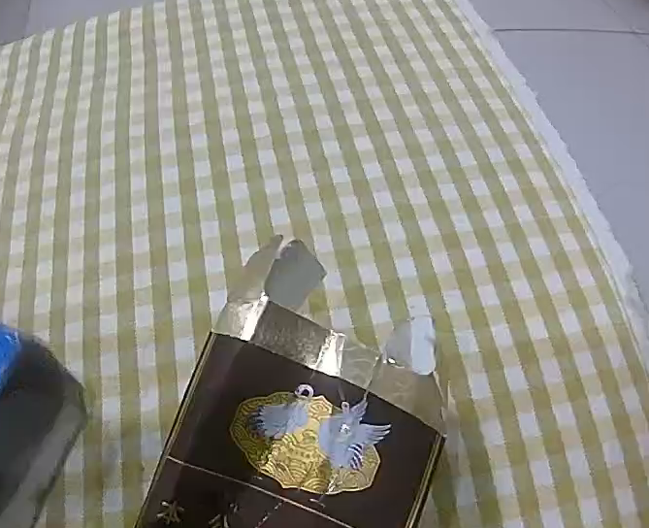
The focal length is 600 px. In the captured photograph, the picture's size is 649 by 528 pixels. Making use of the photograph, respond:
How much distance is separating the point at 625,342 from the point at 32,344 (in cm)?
14.5

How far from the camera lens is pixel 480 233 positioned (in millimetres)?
165

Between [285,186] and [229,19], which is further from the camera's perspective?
[229,19]

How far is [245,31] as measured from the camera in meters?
0.22

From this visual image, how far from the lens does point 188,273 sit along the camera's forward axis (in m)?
0.16

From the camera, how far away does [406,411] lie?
0.350 ft

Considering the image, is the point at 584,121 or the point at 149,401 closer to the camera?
the point at 149,401

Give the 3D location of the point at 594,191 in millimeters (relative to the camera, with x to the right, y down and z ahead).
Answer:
(374, -116, 772)

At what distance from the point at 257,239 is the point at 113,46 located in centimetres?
12.3

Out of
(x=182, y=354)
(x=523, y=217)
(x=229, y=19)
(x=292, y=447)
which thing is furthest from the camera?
(x=229, y=19)

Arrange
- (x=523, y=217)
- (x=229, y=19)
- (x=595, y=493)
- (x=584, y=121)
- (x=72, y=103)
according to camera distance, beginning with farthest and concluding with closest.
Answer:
(x=584, y=121)
(x=229, y=19)
(x=72, y=103)
(x=523, y=217)
(x=595, y=493)

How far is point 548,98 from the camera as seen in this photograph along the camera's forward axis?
0.88m

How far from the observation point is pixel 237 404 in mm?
105

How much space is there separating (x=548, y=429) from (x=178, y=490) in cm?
8.8

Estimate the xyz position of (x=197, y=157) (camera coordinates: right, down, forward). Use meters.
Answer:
(-0.039, -0.034, 0.183)

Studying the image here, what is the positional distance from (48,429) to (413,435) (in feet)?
0.26

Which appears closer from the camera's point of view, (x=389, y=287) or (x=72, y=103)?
(x=389, y=287)

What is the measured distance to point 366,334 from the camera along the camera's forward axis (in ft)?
0.48

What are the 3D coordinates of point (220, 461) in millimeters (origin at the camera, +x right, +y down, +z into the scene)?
(-18, 35, 100)

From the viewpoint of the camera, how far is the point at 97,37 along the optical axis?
22.9 cm

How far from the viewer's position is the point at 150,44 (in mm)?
223

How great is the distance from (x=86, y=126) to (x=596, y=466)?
18.9 centimetres

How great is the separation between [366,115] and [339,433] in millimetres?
119
